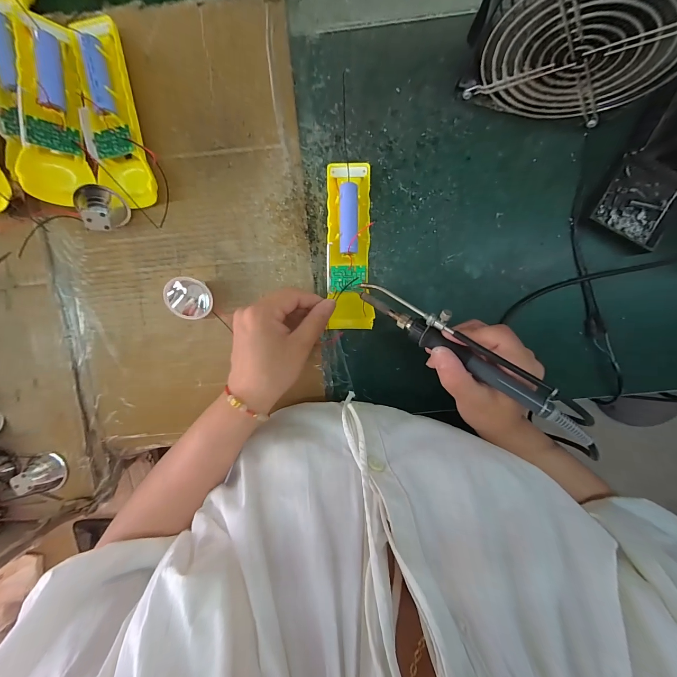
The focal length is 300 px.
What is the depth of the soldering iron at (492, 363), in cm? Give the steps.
Opposite edges: (360, 284), (596, 446)
Actual span across the view ≈ 22.1 cm
Span in pixels = sqrt((596 - 360)^2 + (446 - 284)^2) = 286 px
Distance from the camera = focal length * actual span / span in pixels = 300 * 22.1 / 286 = 23.2 cm
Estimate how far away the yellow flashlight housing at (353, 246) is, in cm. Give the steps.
Opposite edges: (346, 162), (351, 329)
Actual span across the view ≈ 16.4 cm
Span in pixels = sqrt((351 - 346)^2 + (329 - 162)^2) = 167 px
Distance from the camera = focal length * actual span / span in pixels = 300 * 16.4 / 167 = 29.5 cm
